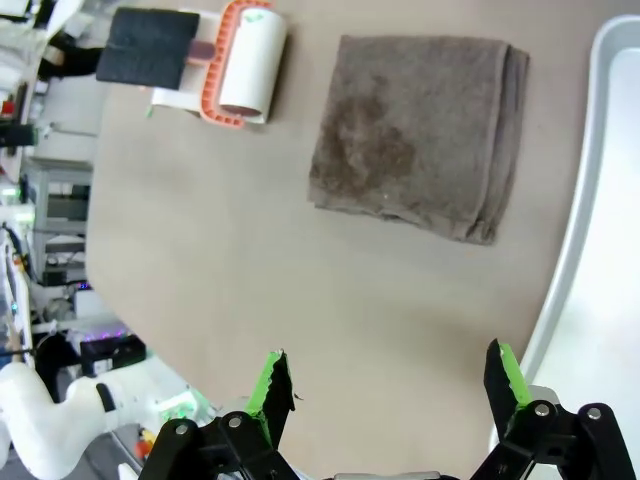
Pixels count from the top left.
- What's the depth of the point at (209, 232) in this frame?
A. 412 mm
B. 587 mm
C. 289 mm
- A.
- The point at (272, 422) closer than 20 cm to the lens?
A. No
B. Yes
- B.
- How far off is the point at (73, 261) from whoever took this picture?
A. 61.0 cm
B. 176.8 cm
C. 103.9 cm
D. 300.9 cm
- B.
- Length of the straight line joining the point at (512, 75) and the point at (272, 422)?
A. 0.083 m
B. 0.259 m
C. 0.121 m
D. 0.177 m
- B.
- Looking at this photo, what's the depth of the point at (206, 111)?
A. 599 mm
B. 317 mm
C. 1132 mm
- B.
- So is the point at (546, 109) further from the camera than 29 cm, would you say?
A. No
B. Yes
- A.
